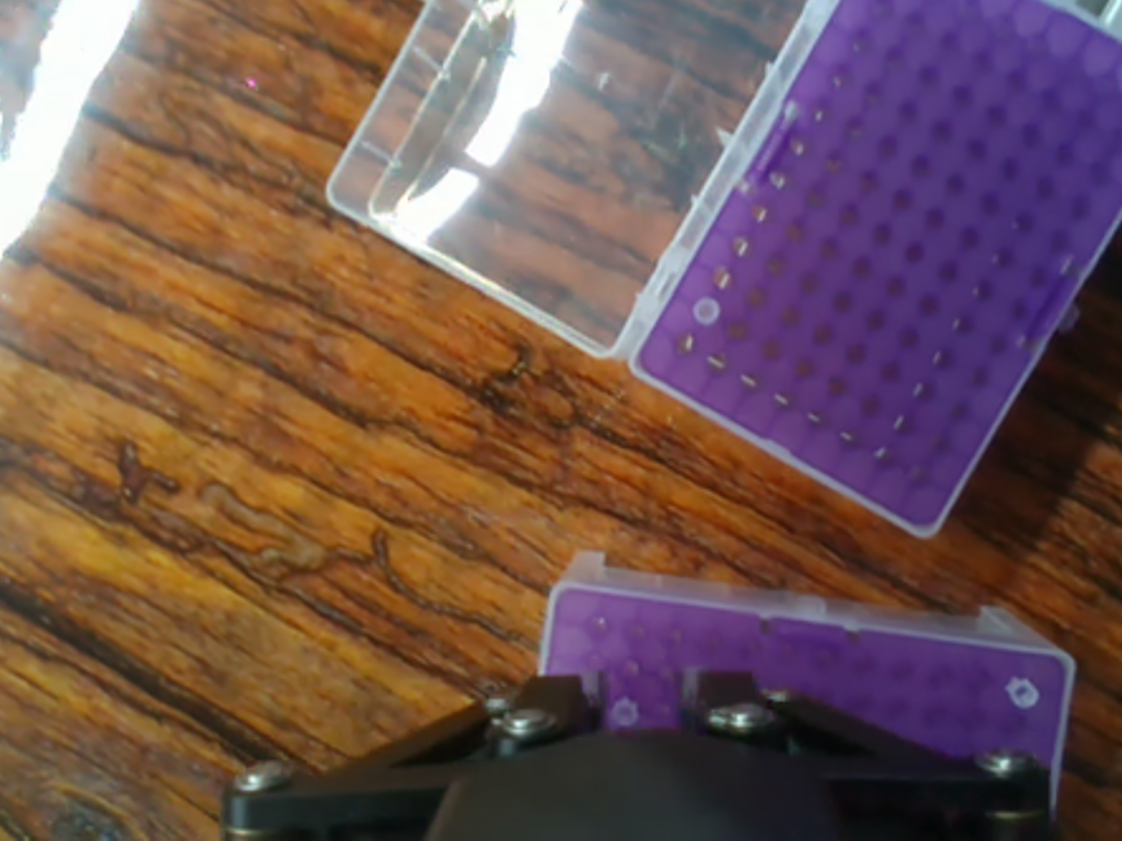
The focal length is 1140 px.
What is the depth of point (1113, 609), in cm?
31.0
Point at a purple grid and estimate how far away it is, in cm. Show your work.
Location: (918, 221)
Endpoints: (785, 451), (1041, 4)
Size in pixels = sqrt((1041 - 785)^2 + (451 - 4)^2) = 515 px
Real size: about 11.7 cm
Depth = focal length * real size / size in pixels = 1140 * 11.7 / 515 = 25.9 cm
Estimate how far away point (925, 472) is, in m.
0.266
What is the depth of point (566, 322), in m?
0.308
